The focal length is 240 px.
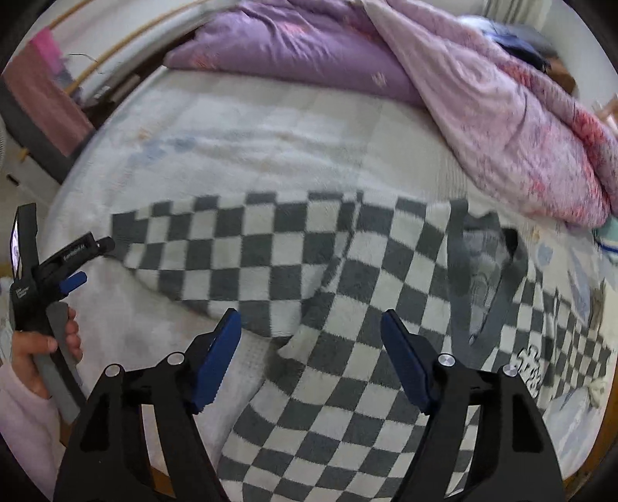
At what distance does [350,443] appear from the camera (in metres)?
0.240

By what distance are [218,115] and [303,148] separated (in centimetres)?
22.2

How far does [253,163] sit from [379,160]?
0.220m

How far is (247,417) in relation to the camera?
251 millimetres

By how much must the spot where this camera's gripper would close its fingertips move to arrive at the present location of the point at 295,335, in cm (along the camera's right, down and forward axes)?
(-1.7, 6.5, 15.1)

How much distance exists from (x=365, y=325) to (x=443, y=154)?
0.375 metres

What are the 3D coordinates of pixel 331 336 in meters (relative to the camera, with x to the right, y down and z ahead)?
(0.028, 0.101, 0.278)

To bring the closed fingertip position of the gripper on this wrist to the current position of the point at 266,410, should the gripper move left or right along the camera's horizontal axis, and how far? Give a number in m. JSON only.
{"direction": "left", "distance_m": 0.055}

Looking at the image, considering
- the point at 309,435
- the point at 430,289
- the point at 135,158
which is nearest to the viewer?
the point at 309,435

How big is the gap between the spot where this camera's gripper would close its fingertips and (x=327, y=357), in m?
0.172

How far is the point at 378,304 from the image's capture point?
29.5 centimetres

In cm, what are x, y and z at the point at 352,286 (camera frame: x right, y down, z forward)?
(5.6, 4.2, 29.7)

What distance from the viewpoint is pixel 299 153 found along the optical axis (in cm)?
39.0

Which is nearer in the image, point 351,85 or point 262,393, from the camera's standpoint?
point 262,393

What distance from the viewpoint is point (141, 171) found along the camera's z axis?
1.269ft

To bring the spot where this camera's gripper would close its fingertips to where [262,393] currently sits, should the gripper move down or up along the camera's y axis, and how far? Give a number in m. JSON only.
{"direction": "down", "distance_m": 0.144}

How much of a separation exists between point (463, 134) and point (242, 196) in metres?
0.456

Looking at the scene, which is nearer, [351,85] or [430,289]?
[430,289]

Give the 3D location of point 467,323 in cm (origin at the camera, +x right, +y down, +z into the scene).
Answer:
(23.8, 10.5, 28.8)

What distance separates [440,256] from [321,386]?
24.8 cm

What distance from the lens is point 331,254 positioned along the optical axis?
326 mm

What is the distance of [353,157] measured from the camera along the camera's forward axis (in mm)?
390

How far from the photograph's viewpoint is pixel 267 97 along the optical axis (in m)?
0.447

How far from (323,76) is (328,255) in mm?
416

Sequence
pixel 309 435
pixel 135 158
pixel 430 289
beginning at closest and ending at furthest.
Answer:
1. pixel 309 435
2. pixel 430 289
3. pixel 135 158

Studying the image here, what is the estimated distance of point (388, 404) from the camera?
0.258m
